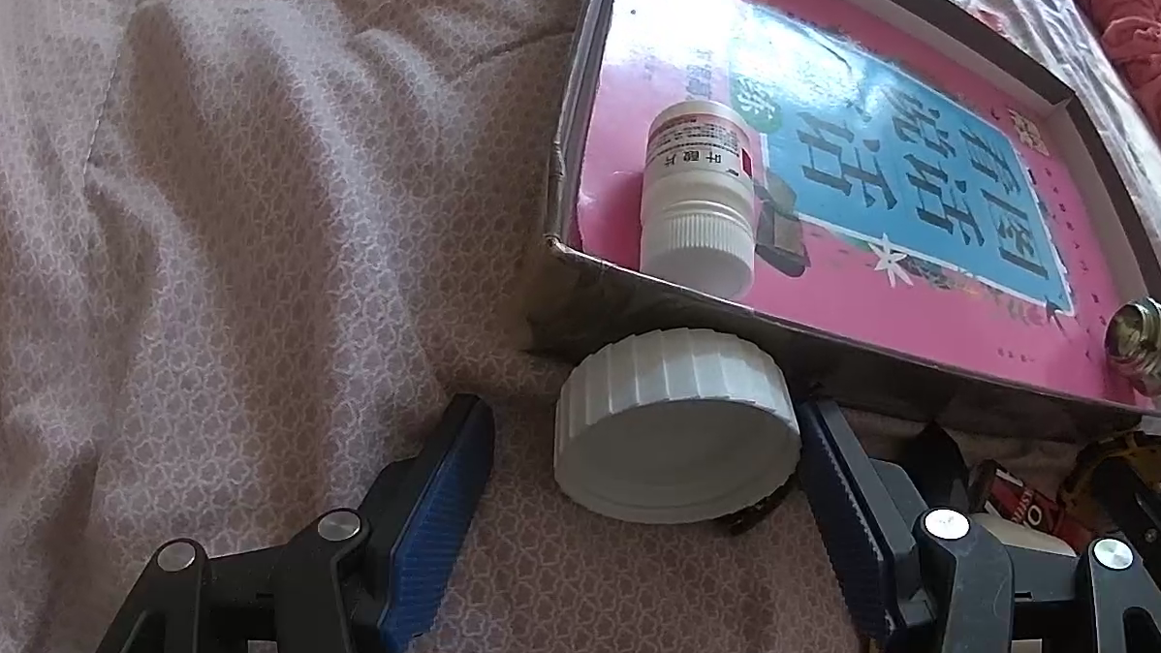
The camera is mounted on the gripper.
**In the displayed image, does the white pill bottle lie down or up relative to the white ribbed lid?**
up

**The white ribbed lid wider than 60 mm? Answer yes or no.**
no

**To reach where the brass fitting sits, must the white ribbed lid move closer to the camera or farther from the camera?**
farther

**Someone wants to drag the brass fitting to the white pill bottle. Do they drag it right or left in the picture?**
left

